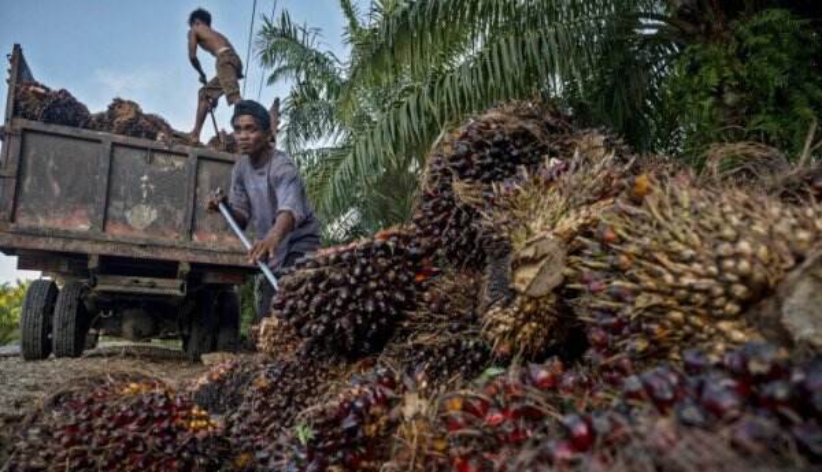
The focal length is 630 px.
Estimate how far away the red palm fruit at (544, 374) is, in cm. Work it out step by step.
Edge pixels: (528, 375), (561, 375)
Physical span: about 5.5 cm
Apparent span = 561 - 528 = 33 px
Depth = focal length * physical span / apparent span = 630 * 5.5 / 33 = 105.0 cm
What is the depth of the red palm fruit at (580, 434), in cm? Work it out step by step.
Edge pixels: (578, 414), (578, 450)
Physical span: about 4.4 cm
Apparent span = 450 - 414 = 36 px
Depth = focal length * physical span / apparent span = 630 * 4.4 / 36 = 77.0 cm
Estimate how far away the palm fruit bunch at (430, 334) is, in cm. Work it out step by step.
Edge pixels: (442, 275), (442, 381)
Physical span: about 28.7 cm
Apparent span = 381 - 275 = 106 px
Depth = focal length * physical span / apparent span = 630 * 28.7 / 106 = 170.6 cm
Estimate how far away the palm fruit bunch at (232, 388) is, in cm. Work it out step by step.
Edge pixels: (251, 355), (214, 414)
Physical span: about 31.7 cm
Apparent span = sqrt((251 - 214)^2 + (414 - 355)^2) = 70 px
Depth = focal length * physical span / apparent span = 630 * 31.7 / 70 = 285.3 cm
